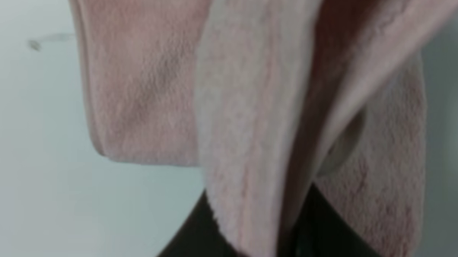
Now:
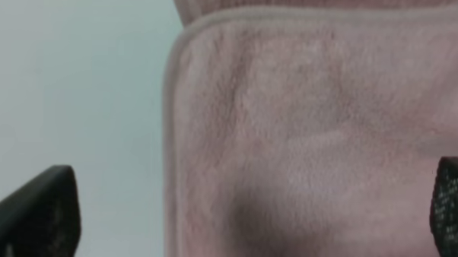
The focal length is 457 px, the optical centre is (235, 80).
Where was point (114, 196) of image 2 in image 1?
out of view
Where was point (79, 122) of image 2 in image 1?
out of view
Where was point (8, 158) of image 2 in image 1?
out of view
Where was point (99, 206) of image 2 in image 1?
out of view
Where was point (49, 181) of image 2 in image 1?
on the gripper
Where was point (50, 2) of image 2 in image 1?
out of view
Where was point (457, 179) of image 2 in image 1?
on the gripper
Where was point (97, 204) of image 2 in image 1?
out of view
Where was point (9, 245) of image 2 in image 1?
on the gripper
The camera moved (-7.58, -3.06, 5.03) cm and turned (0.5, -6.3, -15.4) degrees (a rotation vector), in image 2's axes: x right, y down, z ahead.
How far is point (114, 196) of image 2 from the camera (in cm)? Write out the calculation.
Match in image 1: out of view, so can't triangulate
Depth ≈ 25.9 cm
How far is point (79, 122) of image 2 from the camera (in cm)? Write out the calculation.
Match in image 1: out of view, so can't triangulate
Depth ≈ 25.5 cm
